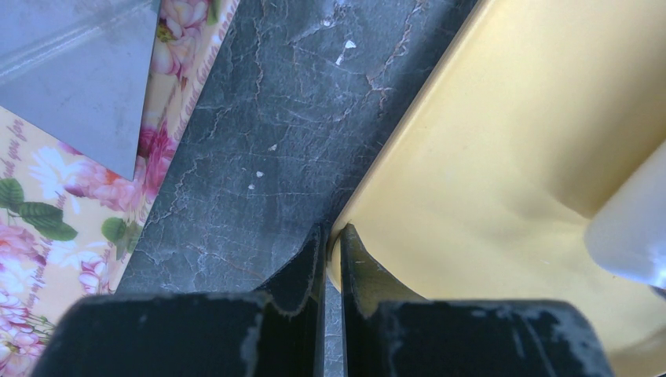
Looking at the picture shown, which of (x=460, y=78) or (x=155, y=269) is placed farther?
(x=155, y=269)

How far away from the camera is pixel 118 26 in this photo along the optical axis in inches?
3.94

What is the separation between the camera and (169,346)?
0.101 ft

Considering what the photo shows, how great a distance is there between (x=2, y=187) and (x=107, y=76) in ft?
0.242

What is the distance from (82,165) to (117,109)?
3.4 centimetres

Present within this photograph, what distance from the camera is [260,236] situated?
0.156 meters

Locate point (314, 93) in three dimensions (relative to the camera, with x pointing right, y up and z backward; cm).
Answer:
(-0.8, 3.4, -12.1)

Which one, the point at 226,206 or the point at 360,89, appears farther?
the point at 226,206

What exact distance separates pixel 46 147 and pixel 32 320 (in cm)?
11.6

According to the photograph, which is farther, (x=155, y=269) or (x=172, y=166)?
(x=155, y=269)

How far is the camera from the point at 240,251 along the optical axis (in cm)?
16.1

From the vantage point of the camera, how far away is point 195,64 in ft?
0.342

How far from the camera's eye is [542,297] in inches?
6.85

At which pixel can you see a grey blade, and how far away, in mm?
[71,78], 108 mm

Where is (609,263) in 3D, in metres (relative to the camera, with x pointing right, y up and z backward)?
(0.107, -0.029, -0.132)

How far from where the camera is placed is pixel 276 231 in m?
0.154

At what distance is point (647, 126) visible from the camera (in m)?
0.124

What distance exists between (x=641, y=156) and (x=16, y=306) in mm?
296
